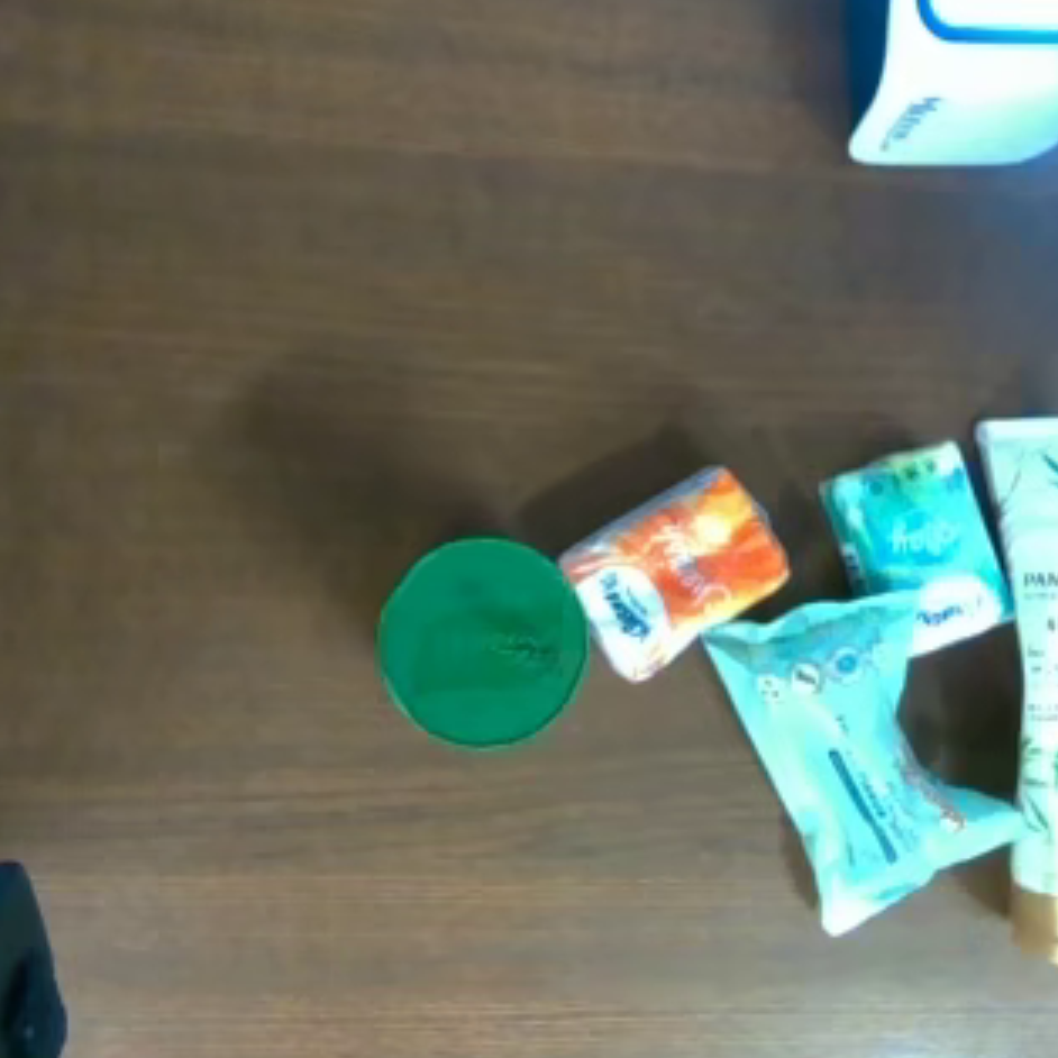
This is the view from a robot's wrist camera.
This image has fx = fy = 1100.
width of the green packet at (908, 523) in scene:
5.4 cm
